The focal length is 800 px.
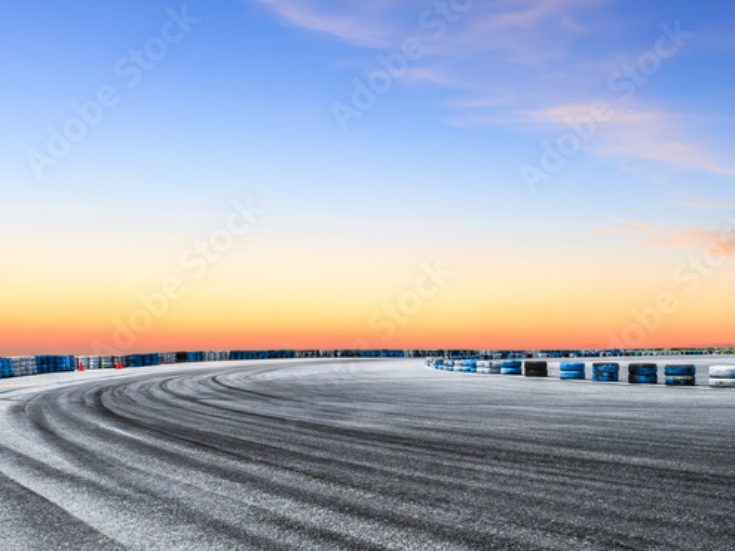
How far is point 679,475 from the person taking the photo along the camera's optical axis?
7.72m

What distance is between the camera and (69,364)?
54.1 m

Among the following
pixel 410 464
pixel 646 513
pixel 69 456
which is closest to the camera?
pixel 646 513

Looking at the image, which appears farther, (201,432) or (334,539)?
(201,432)

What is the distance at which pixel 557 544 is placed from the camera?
535 cm

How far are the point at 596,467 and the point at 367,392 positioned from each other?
15057mm

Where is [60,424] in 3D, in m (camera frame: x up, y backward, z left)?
(-2.74, -15.45, 5.42)

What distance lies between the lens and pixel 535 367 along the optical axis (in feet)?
108

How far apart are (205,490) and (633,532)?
171 inches

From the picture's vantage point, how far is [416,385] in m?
27.4

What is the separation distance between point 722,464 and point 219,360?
7484 cm

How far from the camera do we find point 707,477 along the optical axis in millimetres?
7551

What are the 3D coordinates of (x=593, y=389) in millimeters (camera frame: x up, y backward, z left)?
(-3375, -22756, -6622)

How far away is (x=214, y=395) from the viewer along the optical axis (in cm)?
2290

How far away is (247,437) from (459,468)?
4.66 meters

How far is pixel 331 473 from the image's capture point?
8812mm

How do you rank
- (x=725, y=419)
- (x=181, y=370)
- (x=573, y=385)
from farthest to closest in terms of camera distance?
(x=181, y=370), (x=573, y=385), (x=725, y=419)

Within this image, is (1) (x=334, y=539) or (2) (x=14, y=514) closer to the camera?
(1) (x=334, y=539)

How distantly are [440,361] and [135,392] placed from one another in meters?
28.9

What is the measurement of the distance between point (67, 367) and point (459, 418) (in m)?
44.0

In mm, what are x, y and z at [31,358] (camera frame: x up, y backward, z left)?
(-4825, -48000, 18155)

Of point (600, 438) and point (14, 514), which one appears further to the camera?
point (600, 438)

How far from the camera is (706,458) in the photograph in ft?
28.8
